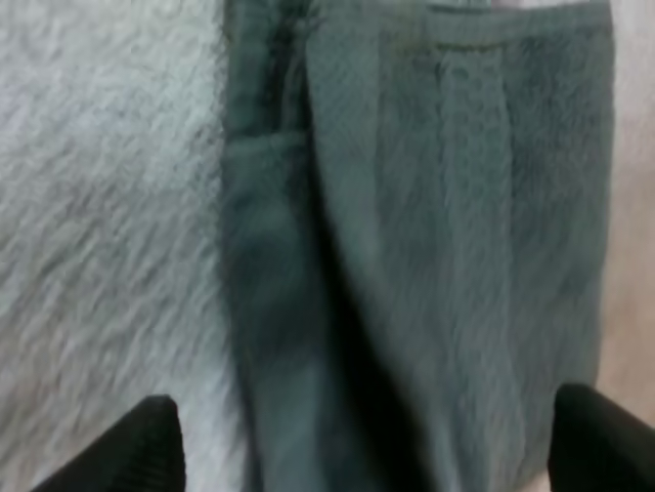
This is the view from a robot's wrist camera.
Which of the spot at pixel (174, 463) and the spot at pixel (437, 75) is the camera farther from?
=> spot at pixel (437, 75)
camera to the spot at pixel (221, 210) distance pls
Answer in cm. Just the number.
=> 13.8
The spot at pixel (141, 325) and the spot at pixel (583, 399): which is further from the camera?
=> spot at pixel (141, 325)
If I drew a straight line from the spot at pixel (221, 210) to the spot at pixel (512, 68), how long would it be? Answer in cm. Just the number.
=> 7.7
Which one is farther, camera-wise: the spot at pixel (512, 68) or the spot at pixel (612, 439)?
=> spot at pixel (512, 68)
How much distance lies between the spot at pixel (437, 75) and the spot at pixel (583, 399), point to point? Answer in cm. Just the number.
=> 8.2
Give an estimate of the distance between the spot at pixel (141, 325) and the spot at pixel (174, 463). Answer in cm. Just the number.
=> 5.4
